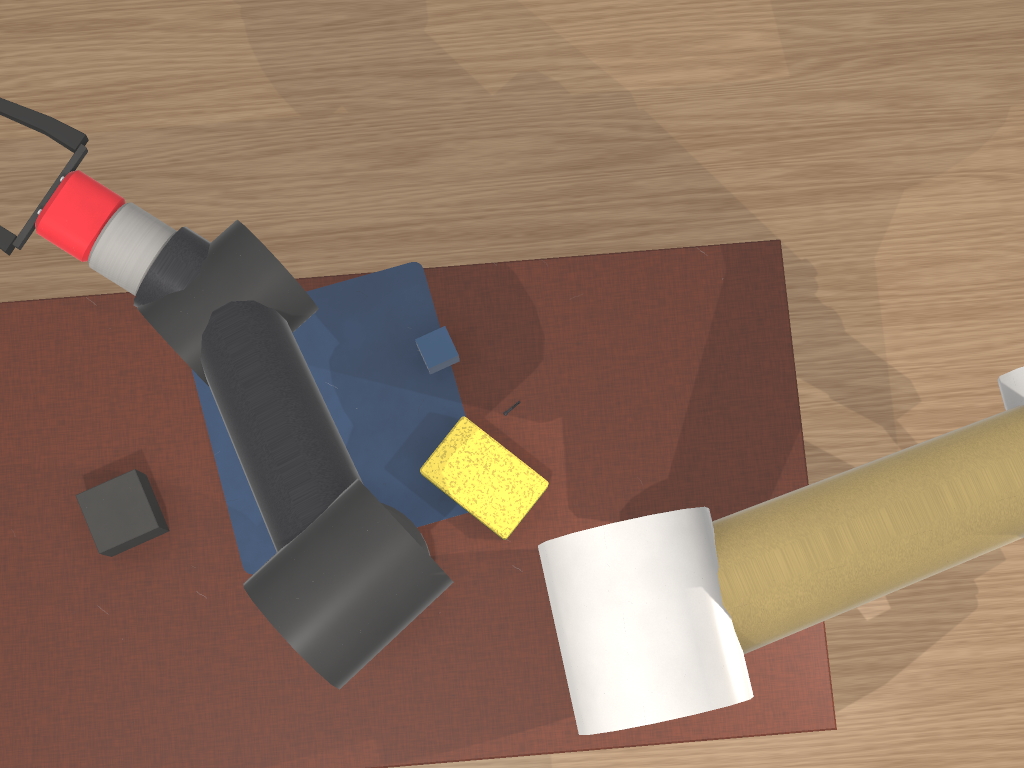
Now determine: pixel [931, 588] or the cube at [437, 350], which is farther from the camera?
pixel [931, 588]

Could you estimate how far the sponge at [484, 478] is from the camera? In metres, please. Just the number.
1.59

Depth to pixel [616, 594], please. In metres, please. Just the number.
0.93

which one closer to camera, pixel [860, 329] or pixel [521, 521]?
pixel [521, 521]

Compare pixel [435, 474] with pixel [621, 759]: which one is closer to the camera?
pixel [435, 474]

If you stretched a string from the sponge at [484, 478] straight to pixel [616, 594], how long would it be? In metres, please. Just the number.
0.67

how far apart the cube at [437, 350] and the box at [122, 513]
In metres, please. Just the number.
0.35

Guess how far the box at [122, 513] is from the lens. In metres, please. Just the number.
1.57

